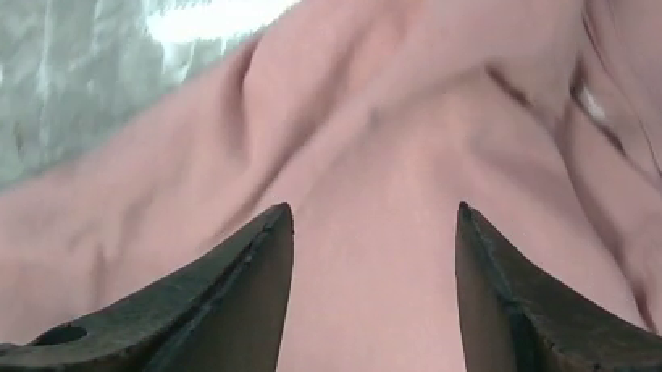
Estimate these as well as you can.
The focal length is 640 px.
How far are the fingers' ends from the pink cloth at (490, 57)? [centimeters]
9.0 cm
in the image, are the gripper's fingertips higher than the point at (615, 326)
yes
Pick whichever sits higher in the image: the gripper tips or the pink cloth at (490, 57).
the pink cloth at (490, 57)
